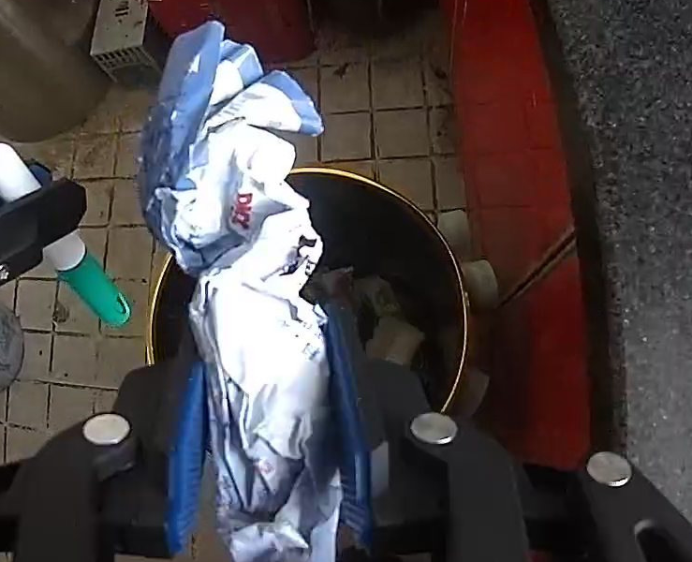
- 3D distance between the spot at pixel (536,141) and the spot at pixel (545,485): 12 in.
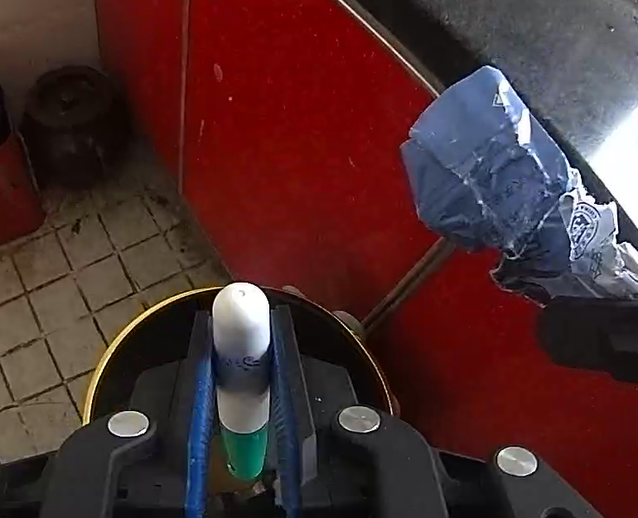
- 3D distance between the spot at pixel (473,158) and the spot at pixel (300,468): 3 in.
